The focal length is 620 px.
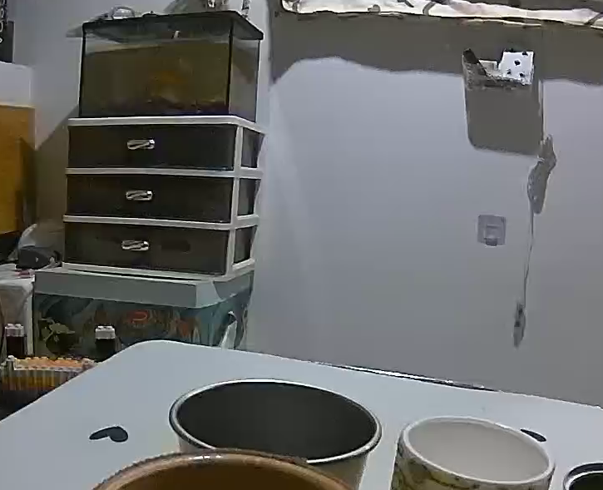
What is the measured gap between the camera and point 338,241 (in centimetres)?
122.4

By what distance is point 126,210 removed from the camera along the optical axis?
3.503 ft

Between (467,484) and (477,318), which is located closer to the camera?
(467,484)

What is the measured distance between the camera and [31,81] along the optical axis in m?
1.324

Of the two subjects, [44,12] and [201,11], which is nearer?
[201,11]

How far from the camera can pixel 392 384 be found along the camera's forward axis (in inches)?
23.51

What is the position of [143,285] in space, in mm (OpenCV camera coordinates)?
(-257, 63, 991)

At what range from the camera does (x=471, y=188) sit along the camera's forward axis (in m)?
1.159

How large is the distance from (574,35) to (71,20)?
1.052m

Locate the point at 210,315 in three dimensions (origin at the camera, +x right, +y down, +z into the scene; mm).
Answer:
(-152, 118, 1029)

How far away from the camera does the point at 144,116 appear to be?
1.067 meters

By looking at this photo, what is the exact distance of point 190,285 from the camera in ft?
3.201

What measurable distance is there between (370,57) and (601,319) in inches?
26.31

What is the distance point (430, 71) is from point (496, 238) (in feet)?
1.113

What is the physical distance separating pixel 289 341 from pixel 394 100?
0.528m

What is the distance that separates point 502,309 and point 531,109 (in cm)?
39.1

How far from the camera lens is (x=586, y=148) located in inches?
43.33

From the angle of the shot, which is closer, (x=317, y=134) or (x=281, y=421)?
(x=281, y=421)

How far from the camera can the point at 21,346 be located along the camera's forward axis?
38.73 inches

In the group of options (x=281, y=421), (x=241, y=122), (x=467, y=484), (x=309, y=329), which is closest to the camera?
(x=467, y=484)

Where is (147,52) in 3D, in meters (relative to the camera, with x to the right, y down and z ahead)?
(-0.272, -0.367, 1.097)

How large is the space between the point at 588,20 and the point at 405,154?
1.507 ft

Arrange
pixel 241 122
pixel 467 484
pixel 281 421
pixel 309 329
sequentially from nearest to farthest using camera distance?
pixel 467 484, pixel 281 421, pixel 241 122, pixel 309 329
